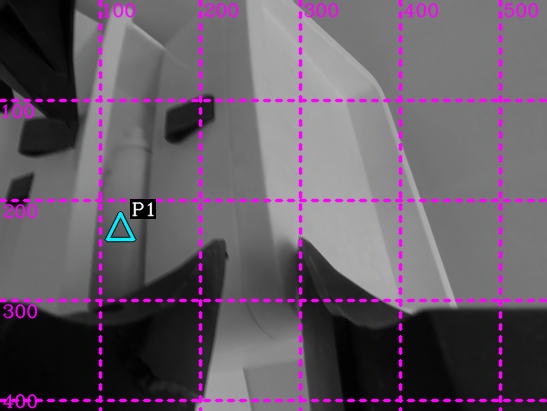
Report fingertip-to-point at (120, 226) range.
102 millimeters
